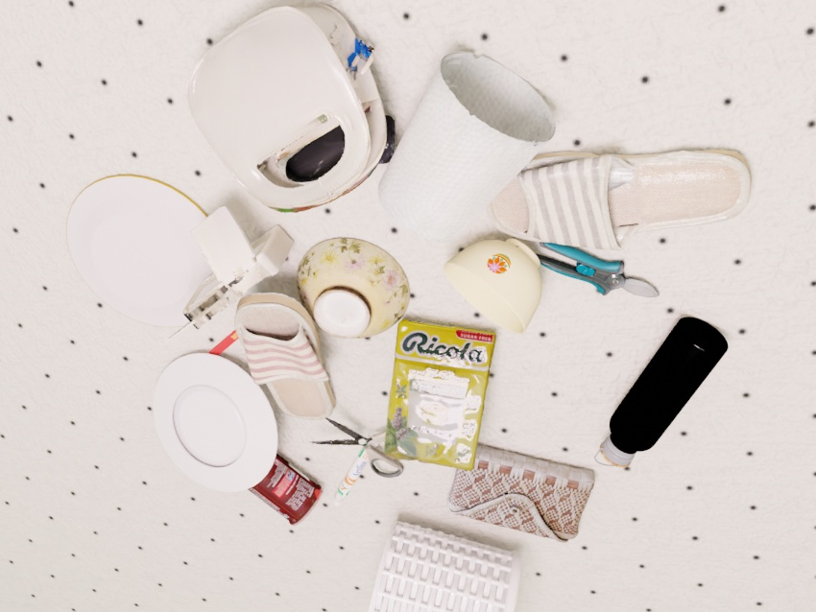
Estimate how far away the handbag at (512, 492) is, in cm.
120.2
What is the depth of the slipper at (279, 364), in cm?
113.0
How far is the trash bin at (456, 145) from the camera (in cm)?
91.4
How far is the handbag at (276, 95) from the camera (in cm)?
93.8
